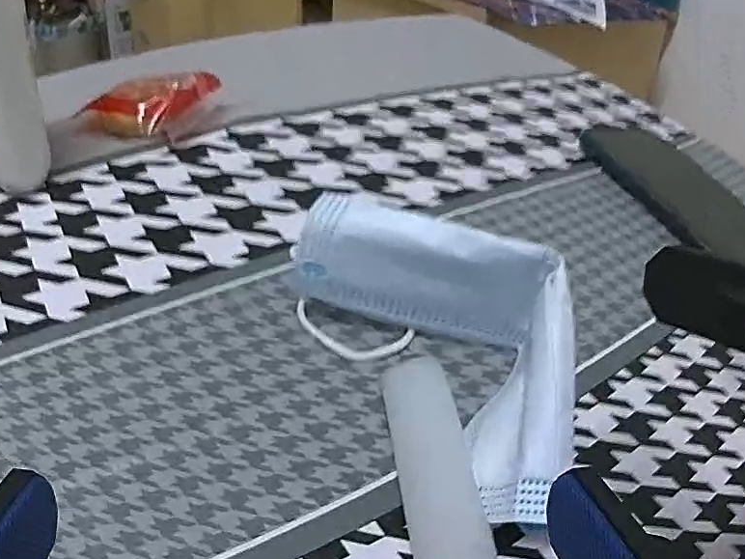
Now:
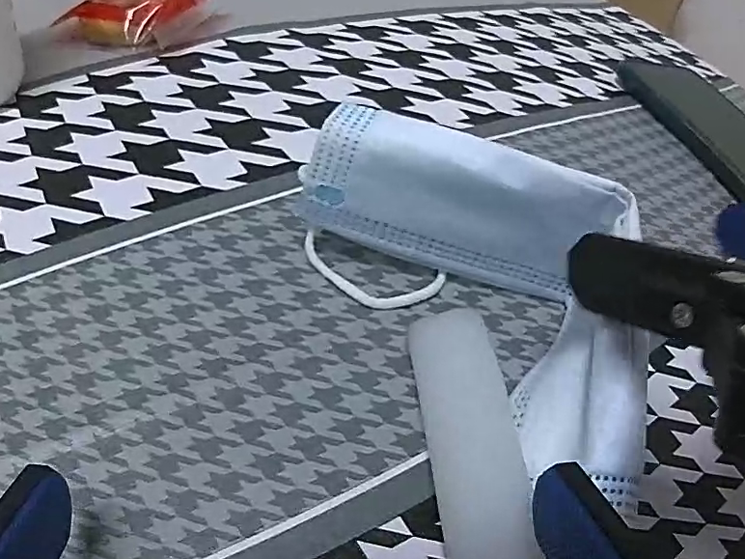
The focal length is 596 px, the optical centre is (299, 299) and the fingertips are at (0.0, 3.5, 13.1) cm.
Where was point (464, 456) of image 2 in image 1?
[427, 473]
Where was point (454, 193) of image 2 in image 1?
[418, 265]
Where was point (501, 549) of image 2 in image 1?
[458, 545]
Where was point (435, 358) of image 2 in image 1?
[404, 398]
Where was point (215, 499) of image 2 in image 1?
[228, 510]
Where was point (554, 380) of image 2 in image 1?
[500, 413]
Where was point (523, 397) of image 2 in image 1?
[476, 427]
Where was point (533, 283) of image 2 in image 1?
[488, 334]
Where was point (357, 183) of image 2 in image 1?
[337, 260]
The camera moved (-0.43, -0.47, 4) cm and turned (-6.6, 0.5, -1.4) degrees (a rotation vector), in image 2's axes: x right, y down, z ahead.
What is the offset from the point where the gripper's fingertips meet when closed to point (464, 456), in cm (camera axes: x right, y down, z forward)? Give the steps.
Match in image 1: (427, 473)
Lens distortion: small
Corrected for the turn = (427, 473) rotated by (6.6, -0.5, 1.4) degrees = (415, 403)
Shift in y = 403 - 456 = -53 px
Pixels from centre = 403 - 299 = 104 px
Depth = (focal length * move down - pixels from centre * move ahead) / shift = (596 * (-0.47) - 104 * 4) / (-53) = (-280.12 - 416) / (-53) = -696.12 / (-53) = 13.1 cm
Right of the camera ≈ 3.8 cm
Down from the camera ≈ 3.6 cm
Offset = (right, down, depth) - fingertips = (3.8, 3.6, 13.1) - (0.0, 3.5, 13.1) = (3.8, 0.1, 0.0) cm
Between the fingers? maybe
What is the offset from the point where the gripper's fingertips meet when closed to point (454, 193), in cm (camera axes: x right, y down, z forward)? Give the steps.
Match in image 1: (418, 265)
Lens distortion: too large to triangulate
Depth ≈ 15.4 cm
Right of the camera = (x - centre x) * depth / focal length = (454 - 299) * 15.4 / 596 = 4.0 cm
Down from the camera = (y - centre y) * depth / focal length = (193 - 299) * 15.4 / 596 = -2.7 cm
Offset = (right, down, depth) - fingertips = (4.0, -2.7, 15.4) - (0.0, 3.5, 13.1) = (4.0, -6.2, 2.3) cm
Between the fingers? no
